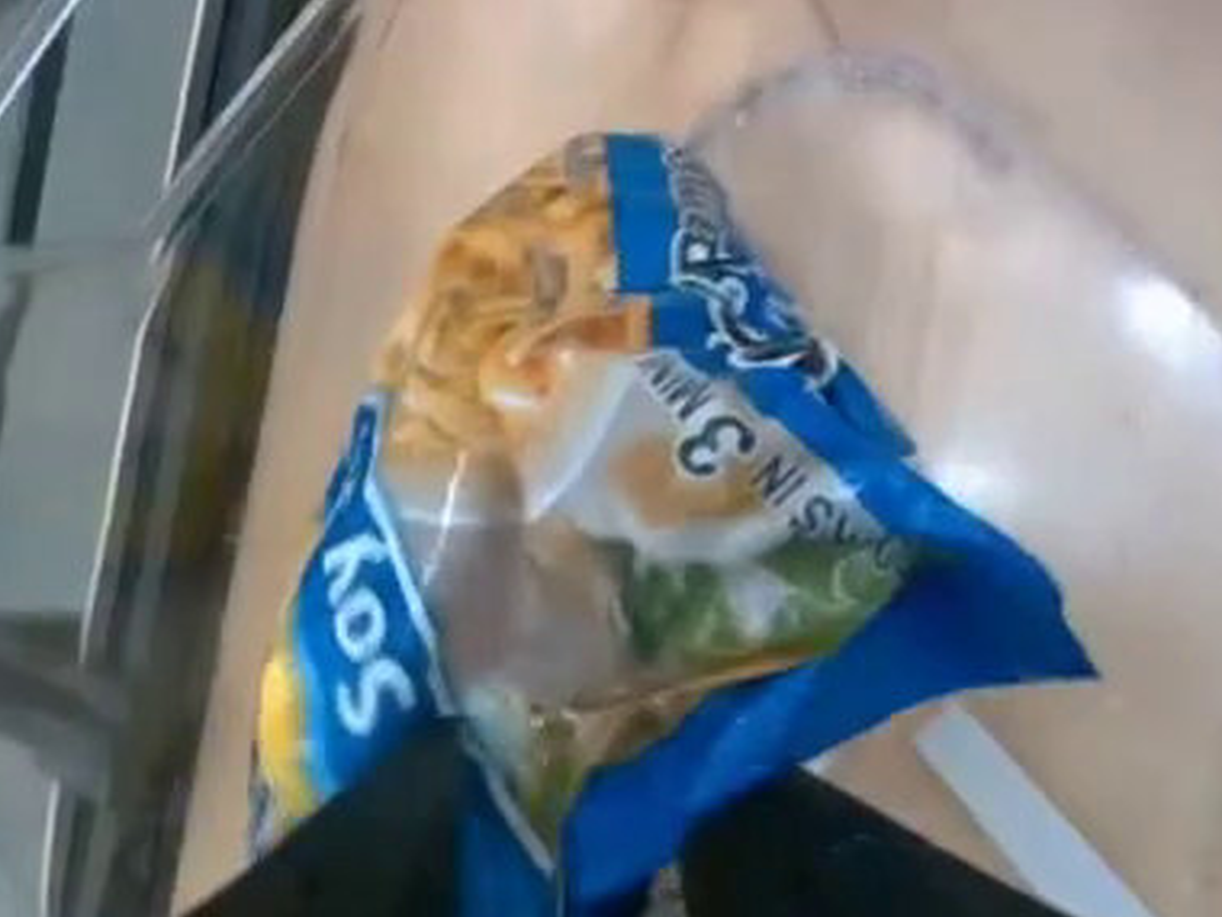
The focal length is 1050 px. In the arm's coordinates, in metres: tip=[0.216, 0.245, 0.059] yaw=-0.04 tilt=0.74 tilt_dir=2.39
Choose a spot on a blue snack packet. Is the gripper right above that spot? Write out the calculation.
Blue snack packet: pixel (641, 606)
Going straight down, the gripper lands at: (582, 764)
Gap right in the image: about 0.015 m
Gap up in the image: about 0.015 m
Image right, in the arm's axes = (cos(yaw), sin(yaw)) = (cos(-0.04), sin(-0.04)) = (0.999, -0.040)
Image up, in the arm's axes = (-sin(yaw), cos(yaw)) = (0.040, 0.999)
Move = gap right * image right + gap up * image up = 0.015 * (0.999, -0.040) + 0.015 * (0.040, 0.999) = (0.016, 0.014) m
Goal = tip + move = (0.216, 0.245) + (0.016, 0.014) = (0.232, 0.259) m
Length of the move = sqrt(0.016^2 + 0.014^2) = 0.021 m
Lined up (within 0.02 m)? 0.021 >= 0.02, so no
